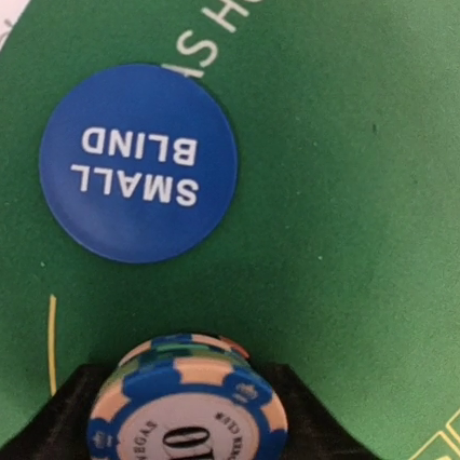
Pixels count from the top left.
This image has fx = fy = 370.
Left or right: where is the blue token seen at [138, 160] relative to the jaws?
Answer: With respect to the fingers, the blue token seen at [138, 160] is located on the left.
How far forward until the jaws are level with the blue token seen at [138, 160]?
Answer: Projected onto the approach axis, the distance from the fingertips to the blue token seen at [138, 160] comes to 1.9 cm.
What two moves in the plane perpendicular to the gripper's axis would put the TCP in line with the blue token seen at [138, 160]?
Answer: The sideways and vertical offset from the gripper's axis to the blue token seen at [138, 160] is 1.1 cm to the left and 5.8 cm up.
